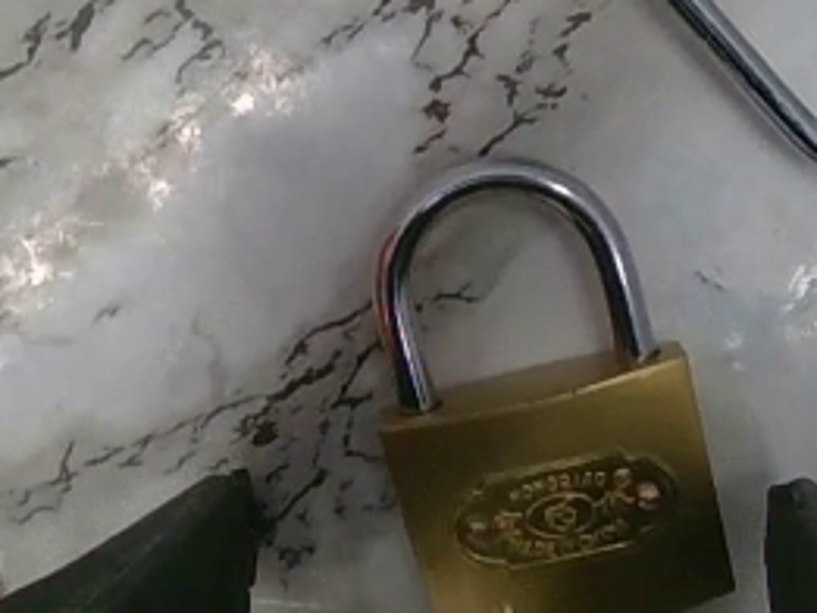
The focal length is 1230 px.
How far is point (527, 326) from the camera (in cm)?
14.8
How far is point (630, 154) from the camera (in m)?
0.144
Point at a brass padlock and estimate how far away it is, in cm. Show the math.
Pixel: (549, 483)
Edge pixels: (383, 433), (686, 366)
Size in pixels = sqrt((686 - 383)**2 + (433 - 366)**2) = 310 px
Physical size ~ 3.5 cm
Depth = focal length * physical size / size in pixels = 1230 * 3.5 / 310 = 13.9 cm
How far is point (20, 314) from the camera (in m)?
0.145
